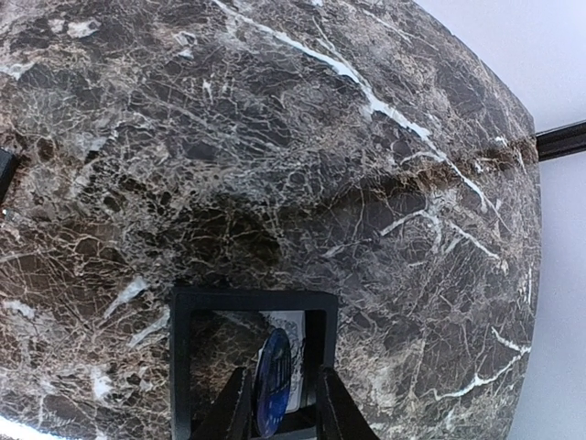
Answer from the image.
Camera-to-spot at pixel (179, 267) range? About 0.124 metres.
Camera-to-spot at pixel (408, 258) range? About 0.178 metres.
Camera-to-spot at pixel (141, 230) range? About 0.119 metres.
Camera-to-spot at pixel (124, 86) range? About 0.120 metres.
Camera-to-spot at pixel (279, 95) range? About 0.153 metres.
